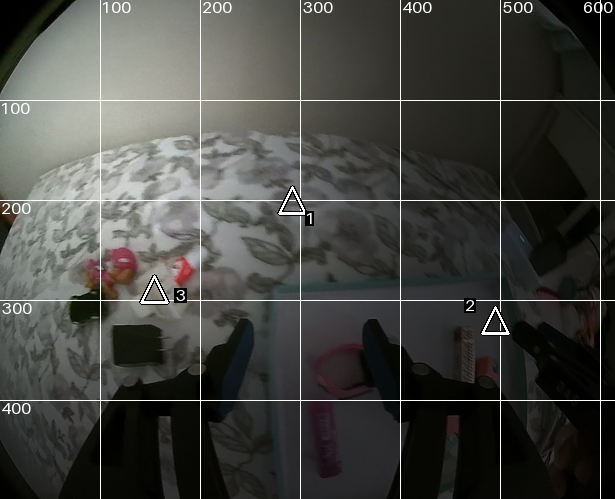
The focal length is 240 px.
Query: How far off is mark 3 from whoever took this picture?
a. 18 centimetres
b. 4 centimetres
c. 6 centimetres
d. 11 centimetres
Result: a
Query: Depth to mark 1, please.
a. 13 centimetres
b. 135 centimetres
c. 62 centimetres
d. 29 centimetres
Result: d
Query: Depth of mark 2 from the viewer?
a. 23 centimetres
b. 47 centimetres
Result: a
